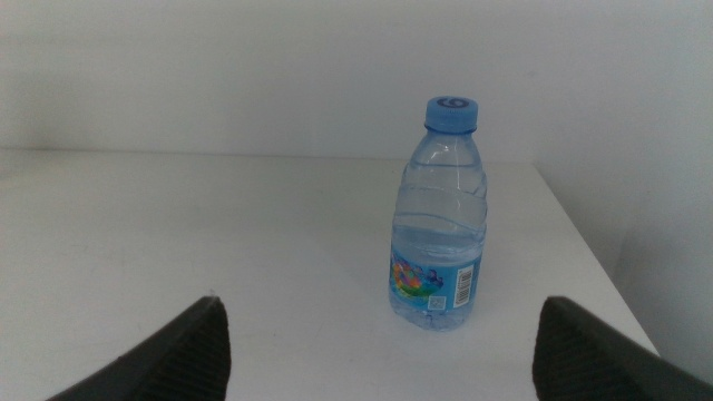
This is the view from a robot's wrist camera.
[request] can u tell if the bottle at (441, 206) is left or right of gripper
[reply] right
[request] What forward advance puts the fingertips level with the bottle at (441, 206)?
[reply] 20.4 centimeters
